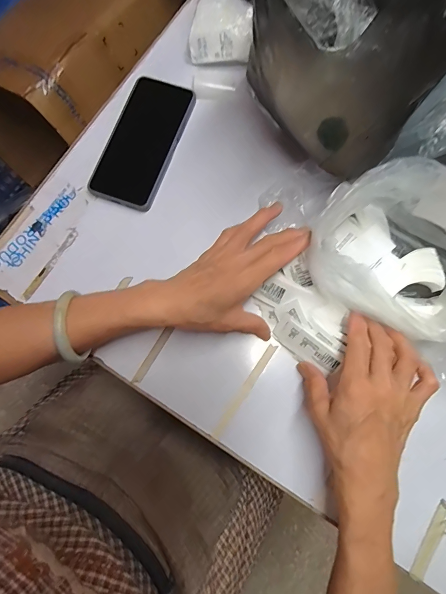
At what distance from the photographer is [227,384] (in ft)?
1.20

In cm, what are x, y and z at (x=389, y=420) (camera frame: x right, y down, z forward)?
(13.9, 10.3, 28.3)

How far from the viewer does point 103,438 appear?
15.37 inches

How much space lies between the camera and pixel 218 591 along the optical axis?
0.34 meters

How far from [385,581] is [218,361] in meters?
0.23

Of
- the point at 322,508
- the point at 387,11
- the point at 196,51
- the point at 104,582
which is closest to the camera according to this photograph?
the point at 387,11

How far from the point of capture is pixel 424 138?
0.34 metres

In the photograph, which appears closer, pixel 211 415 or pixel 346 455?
pixel 346 455

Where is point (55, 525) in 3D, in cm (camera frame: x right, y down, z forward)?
(-14.3, 19.5, 29.0)

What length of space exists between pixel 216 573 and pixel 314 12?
584 millimetres

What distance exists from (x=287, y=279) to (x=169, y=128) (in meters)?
0.23

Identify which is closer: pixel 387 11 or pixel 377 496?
pixel 387 11

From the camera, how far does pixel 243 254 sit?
32.4cm

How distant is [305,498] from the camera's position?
33.9 centimetres

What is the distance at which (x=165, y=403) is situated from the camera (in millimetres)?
363

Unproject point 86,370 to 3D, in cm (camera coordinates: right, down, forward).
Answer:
(-17.9, 9.6, 44.6)

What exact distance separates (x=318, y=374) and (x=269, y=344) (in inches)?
2.44

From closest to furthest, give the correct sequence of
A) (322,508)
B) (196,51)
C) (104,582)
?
(104,582) → (322,508) → (196,51)

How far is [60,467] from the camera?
33.6 centimetres

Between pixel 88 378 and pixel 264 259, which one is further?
pixel 88 378

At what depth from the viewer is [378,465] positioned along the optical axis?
27.3cm

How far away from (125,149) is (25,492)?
37.7cm

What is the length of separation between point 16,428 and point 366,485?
371 mm
